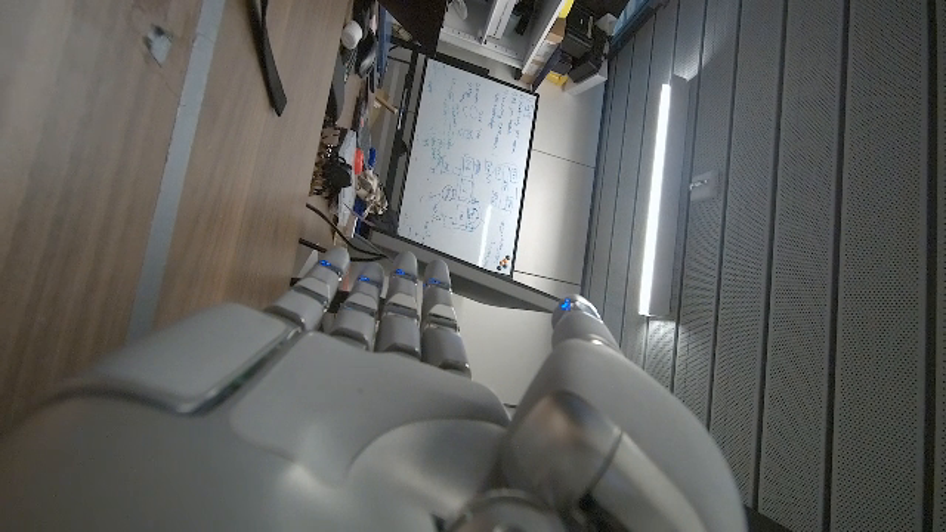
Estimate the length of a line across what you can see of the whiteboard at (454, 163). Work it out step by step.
Real span ≈ 75.0 cm
Endpoints: (410, 156), (525, 176)
Apparent span = √((525 − 410)² + (176 − 156)²) = 117 px
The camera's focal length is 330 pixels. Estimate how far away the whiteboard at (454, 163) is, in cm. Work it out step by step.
Distance from the camera = focal length × real span ÷ apparent span = 330 × 75.0 ÷ 117 = 211.5 cm
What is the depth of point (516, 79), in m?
2.385
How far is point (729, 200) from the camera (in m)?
1.485
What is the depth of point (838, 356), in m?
1.050
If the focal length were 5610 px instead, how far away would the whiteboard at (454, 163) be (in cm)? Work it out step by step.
Distance from the camera = focal length × real span ÷ apparent span = 5610 × 75.0 ÷ 117 = 3596.2 cm
